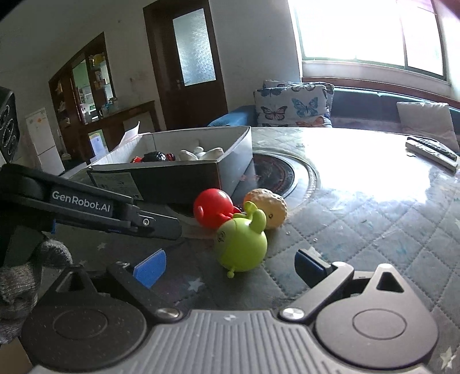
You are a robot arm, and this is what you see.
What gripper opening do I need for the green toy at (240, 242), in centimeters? ~5 centimeters.
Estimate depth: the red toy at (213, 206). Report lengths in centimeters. ~24 centimeters.
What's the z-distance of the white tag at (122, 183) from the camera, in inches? ~13 inches.
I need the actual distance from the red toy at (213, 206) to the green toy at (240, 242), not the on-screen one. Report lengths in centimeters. ~8 centimeters.
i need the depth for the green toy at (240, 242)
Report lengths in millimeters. ~171 millimeters.
